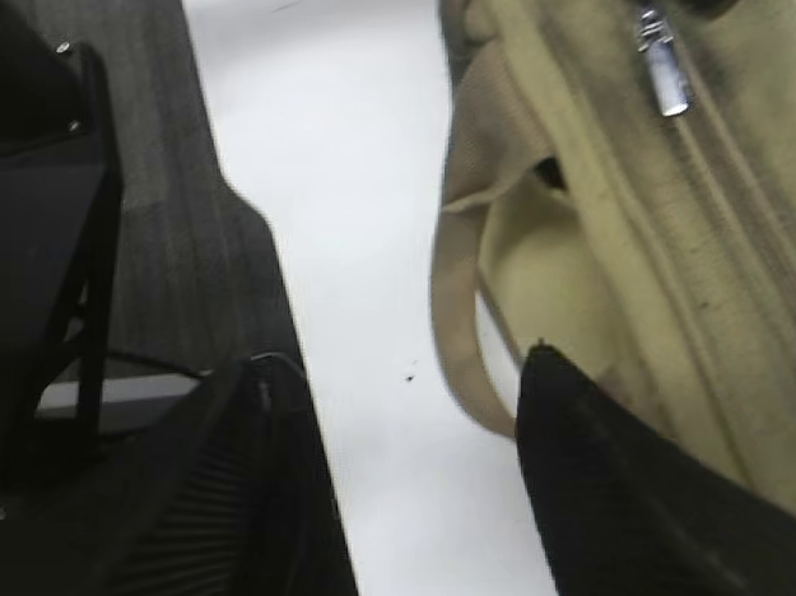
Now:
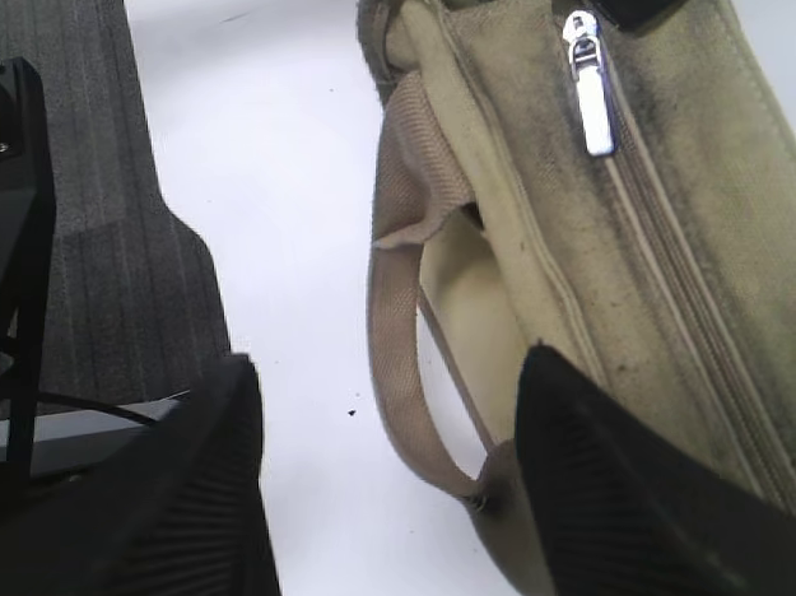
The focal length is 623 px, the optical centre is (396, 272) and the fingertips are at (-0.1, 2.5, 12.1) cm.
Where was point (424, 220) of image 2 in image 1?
[495, 183]
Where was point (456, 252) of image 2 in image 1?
[514, 224]
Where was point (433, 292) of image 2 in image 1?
[489, 262]
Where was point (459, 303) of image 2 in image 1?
[518, 266]
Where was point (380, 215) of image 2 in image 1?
[450, 181]
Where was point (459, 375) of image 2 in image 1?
[512, 340]
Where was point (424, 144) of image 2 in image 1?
[504, 106]
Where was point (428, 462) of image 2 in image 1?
[489, 421]
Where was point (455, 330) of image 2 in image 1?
[512, 292]
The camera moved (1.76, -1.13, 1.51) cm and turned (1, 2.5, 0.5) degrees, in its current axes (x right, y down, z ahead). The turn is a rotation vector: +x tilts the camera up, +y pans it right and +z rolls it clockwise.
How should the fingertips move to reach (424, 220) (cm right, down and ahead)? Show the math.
Same point in image 1: (495, 183)
Lens distortion: small
Without the rotation = (495, 183) rotated by (-1, -2.5, -0.5) degrees = (466, 194)
Disparity in x = 466 - 424 = 42 px
Pixels from centre = 466 - 396 = 70 px
Depth = (focal length × move right - pixels from centre × move ahead) / disparity = (623 × 1.76 - 70 × 1.51) / 42 = (1096.48 - 105.7) / 42 = 990.78 / 42 = 23.6 cm
Right of the camera = (x - centre x) × depth / focal length = (424 - 396) × 23.6 / 623 = 1.1 cm
Down from the camera = (y - centre y) × depth / focal length = (220 - 272) × 23.6 / 623 = -2.0 cm
From the fingertips = (right, down, depth) - fingertips = (1.1, -2.0, 23.6) - (-0.1, 2.5, 12.1) = (1.2, -4.5, 11.5) cm
Between the fingers? no
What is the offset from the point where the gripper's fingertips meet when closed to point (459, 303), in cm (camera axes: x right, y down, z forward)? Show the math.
Same point in image 1: (518, 266)
Lens distortion: small
Without the rotation = (518, 266) rotated by (-1, -2.5, -0.5) degrees = (490, 276)
Disparity in x = 490 - 459 = 31 px
Pixels from centre = 490 - 396 = 94 px
Depth = (focal length × move right - pixels from centre × move ahead) / disparity = (623 × 1.76 - 94 × 1.51) / 31 = (1096.48 - 141.94) / 31 = 954.54 / 31 = 30.8 cm
Right of the camera = (x - centre x) × depth / focal length = (459 - 396) × 30.8 / 623 = 3.1 cm
Down from the camera = (y - centre y) × depth / focal length = (303 - 272) × 30.8 / 623 = 1.5 cm
From the fingertips = (right, down, depth) - fingertips = (3.1, 1.5, 30.8) - (-0.1, 2.5, 12.1) = (3.2, -1.0, 18.7) cm
Between the fingers? no
